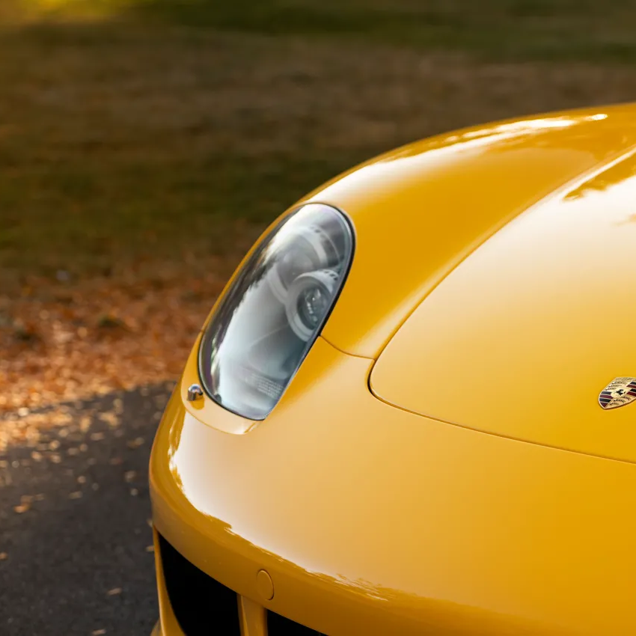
What's the depth to the clear headlight cover?
Answer: 2.57 m.
